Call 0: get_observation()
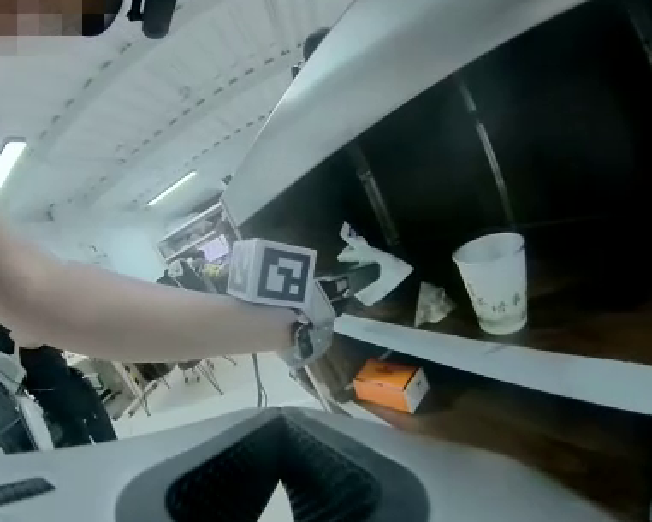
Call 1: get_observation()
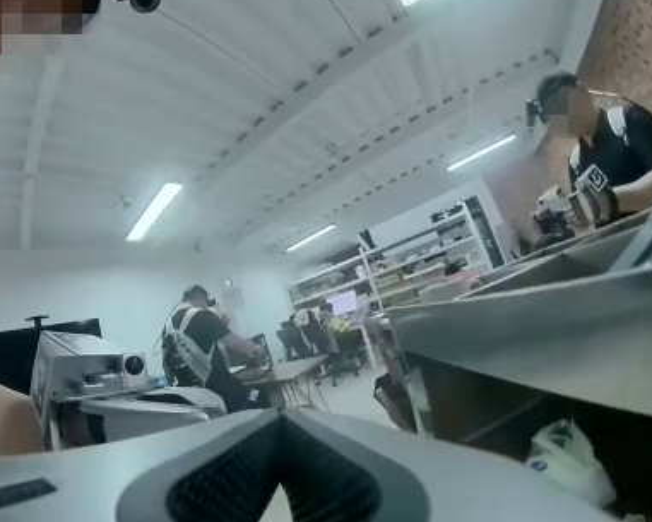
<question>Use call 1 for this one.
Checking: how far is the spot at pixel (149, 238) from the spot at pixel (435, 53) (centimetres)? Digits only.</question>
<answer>399</answer>
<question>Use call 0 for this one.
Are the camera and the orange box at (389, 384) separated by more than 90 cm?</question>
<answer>nope</answer>
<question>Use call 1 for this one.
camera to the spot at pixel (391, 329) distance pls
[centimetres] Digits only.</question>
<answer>49</answer>
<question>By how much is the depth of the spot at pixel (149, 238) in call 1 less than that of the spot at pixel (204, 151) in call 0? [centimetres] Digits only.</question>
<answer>55</answer>
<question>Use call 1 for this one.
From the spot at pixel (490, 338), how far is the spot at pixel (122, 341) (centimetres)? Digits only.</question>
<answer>363</answer>
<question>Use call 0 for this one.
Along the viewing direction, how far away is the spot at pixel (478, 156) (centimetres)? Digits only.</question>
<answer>50</answer>
